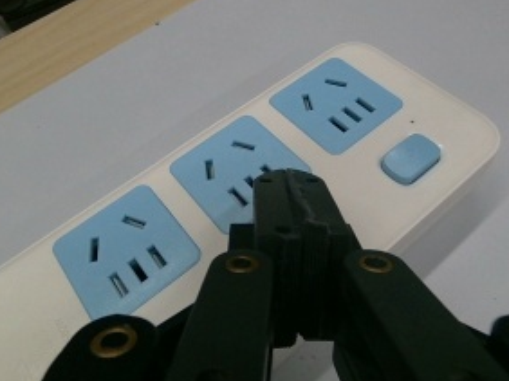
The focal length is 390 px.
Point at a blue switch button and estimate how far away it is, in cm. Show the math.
Pixel: (412, 157)
Opposite edges: (399, 144), (423, 173)
Apparent size = sqrt((423 - 399)^2 + (173 - 144)^2) = 38 px
Real size ≈ 1.2 cm
Distance = focal length * real size / apparent size = 390 * 1.2 / 38 = 12.3 cm
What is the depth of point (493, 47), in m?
0.185
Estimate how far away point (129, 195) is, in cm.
12.2
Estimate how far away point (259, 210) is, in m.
0.088
